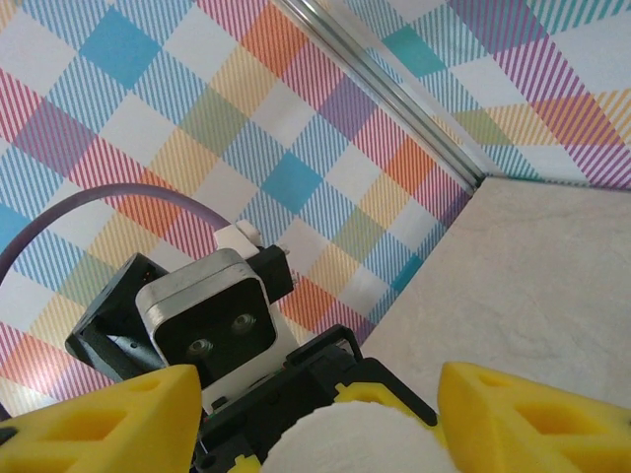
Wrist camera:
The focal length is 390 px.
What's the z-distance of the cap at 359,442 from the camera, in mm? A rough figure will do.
77 millimetres
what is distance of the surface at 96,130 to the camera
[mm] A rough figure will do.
617 millimetres
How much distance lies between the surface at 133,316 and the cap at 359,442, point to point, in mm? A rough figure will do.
172 millimetres
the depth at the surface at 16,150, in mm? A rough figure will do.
592 millimetres
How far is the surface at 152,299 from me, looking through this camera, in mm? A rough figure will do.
133 millimetres
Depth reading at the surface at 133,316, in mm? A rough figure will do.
211 millimetres
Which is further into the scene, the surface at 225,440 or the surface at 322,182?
the surface at 322,182
